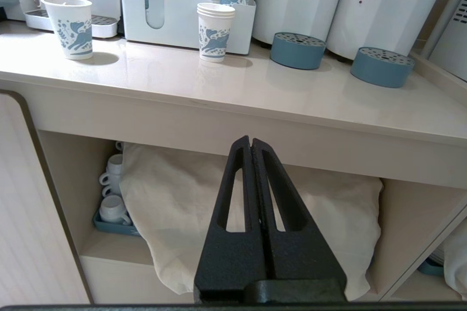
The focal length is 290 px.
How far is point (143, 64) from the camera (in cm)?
53.4
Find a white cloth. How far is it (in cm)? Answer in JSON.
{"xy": [171, 176], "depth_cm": 75.6}
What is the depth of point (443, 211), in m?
0.58
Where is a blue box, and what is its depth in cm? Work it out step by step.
Pixel: (111, 228)
Edges: (93, 217), (133, 235)
Apparent size = sqrt((133 - 93)^2 + (235 - 217)^2) = 44 px
Actual size: about 12.1 cm
Depth = focal length * actual size / apparent size = 290 * 12.1 / 44 = 79.8 cm
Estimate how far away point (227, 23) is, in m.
0.55
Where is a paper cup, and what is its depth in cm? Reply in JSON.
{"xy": [69, 15], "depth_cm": 46.2}
